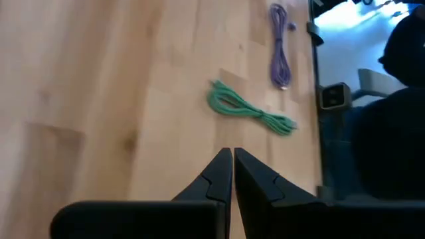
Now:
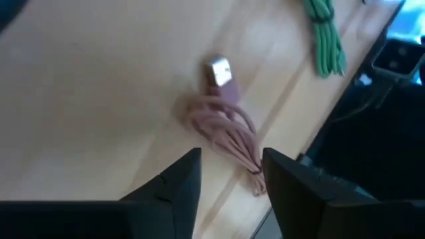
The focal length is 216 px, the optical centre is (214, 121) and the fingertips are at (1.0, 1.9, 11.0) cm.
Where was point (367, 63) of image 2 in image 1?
[319, 108]
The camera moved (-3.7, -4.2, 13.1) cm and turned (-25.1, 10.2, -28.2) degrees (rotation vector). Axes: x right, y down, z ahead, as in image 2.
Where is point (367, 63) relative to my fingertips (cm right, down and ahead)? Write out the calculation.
In image 1: (319, 108)
Lens distortion: small
Without the rotation = (319, 108) rotated by (25.1, -10.2, 28.2) degrees = (298, 58)
Shift in x = 298 − 367 = -69 px
Pixels from centre = 298 − 214 = 84 px
Depth = (focal length × move right − pixels from centre × move ahead) / shift = (216 × (-3.7) − 84 × 13.1) / (-69) = (-799.2 − 1100.4) / (-69) = -1899.6 / (-69) = 27.5 cm
Right of the camera ≈ 19.9 cm
Down from the camera ≈ -7.5 cm
From the fingertips = (right, down, depth) − fingertips = (19.9, -7.5, 27.5) − (1.0, 1.9, 11.0) = (18.9, -9.4, 16.5) cm
If I closed now, would that point be between the fingertips? no
